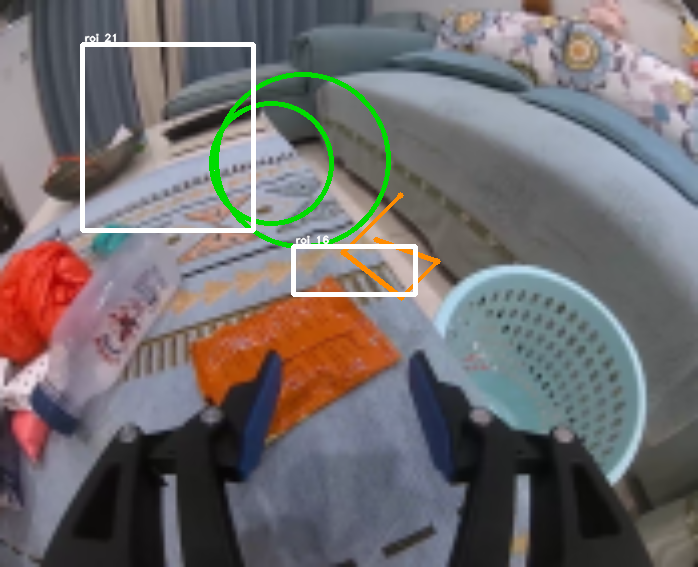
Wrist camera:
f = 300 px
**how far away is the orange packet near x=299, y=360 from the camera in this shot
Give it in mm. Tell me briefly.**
158 mm or so.

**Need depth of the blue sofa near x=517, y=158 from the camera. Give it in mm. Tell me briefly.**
430 mm from the camera.

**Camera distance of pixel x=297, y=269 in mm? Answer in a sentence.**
It's roughly 225 mm from the lens.

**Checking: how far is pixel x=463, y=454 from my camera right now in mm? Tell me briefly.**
Maybe 63 mm.

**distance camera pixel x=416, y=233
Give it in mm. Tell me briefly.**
Roughly 893 mm.

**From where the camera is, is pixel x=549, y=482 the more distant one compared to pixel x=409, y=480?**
No

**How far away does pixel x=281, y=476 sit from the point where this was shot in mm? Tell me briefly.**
Somewhere near 122 mm.

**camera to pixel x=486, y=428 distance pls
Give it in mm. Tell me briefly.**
Depth: 66 mm.

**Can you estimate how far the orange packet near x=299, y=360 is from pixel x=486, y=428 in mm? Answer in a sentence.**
I'd say 112 mm.

